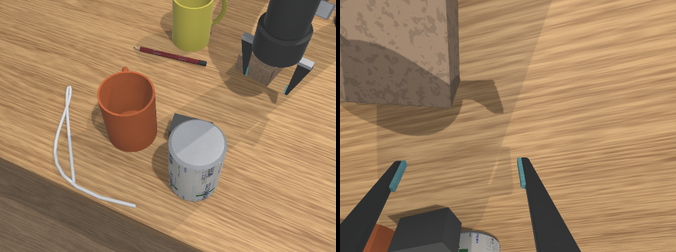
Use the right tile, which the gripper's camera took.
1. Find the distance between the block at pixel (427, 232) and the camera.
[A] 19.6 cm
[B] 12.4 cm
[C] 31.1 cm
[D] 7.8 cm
[A]
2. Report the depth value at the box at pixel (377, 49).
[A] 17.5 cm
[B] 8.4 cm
[B]
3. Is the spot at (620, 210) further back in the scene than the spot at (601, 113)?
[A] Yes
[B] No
[A]
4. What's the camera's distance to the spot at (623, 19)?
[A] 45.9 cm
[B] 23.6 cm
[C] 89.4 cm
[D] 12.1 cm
[D]
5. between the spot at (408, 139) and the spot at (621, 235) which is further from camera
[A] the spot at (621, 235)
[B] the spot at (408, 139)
[A]
